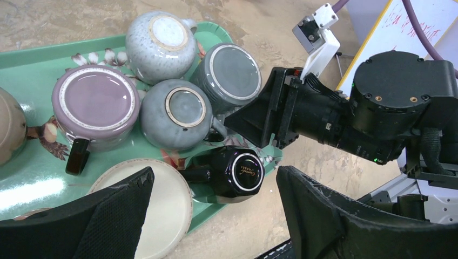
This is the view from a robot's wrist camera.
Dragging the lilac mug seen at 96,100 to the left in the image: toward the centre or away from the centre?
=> away from the centre
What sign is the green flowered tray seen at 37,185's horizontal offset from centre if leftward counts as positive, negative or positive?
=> positive
